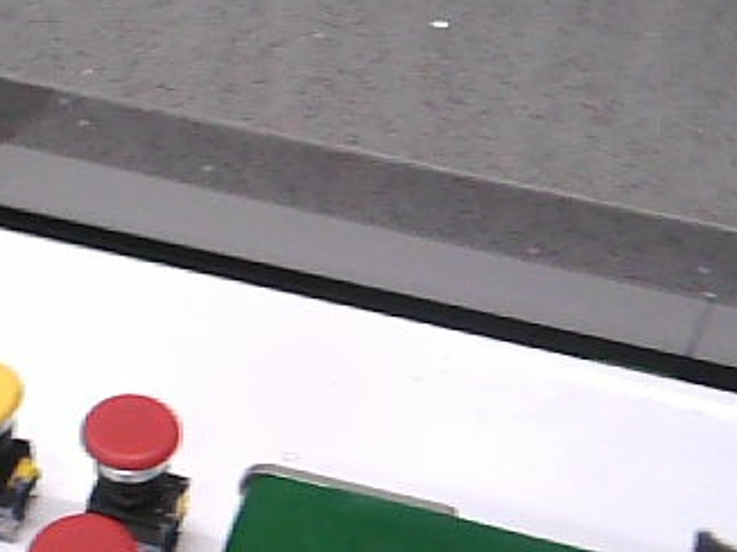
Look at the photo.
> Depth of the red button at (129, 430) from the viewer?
About 41.5 cm from the camera.
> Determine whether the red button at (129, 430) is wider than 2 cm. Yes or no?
Yes.
